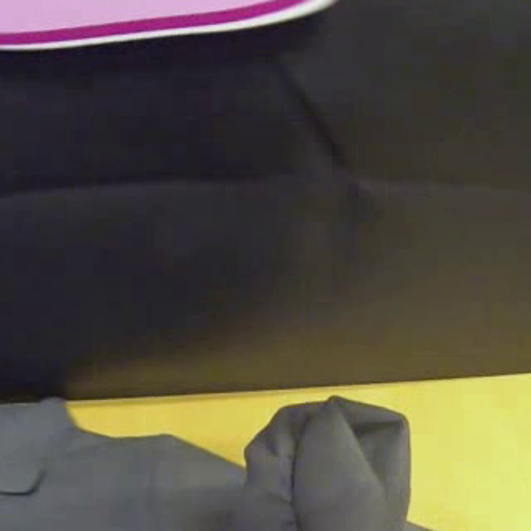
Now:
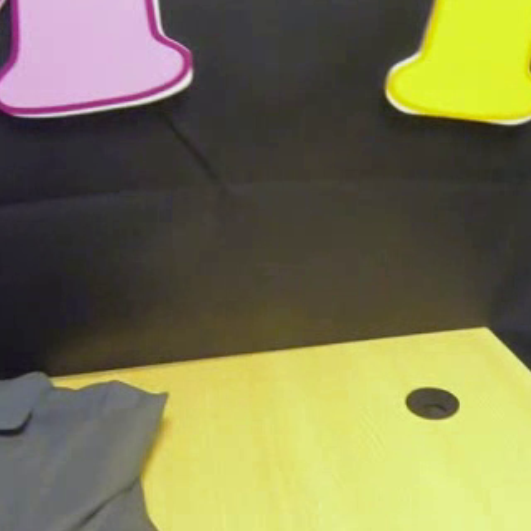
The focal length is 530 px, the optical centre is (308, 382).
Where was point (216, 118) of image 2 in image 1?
[365, 70]
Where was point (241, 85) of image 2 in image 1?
[415, 24]
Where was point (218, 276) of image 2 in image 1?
[318, 302]
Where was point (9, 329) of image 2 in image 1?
[11, 354]
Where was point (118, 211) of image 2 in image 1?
[175, 208]
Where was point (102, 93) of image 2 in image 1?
[157, 9]
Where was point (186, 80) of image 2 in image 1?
out of view
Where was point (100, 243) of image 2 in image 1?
[143, 252]
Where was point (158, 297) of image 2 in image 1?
[226, 325]
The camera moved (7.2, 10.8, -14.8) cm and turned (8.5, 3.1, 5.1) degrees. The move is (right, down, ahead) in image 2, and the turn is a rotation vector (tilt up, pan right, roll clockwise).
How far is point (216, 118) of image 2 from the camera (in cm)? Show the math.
In image 1: (365, 70)
Lens distortion: too large to triangulate
Depth by eye: about 35.9 cm
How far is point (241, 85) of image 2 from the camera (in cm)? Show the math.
In image 1: (415, 24)
Lens distortion: too large to triangulate
Depth by eye: about 34.1 cm
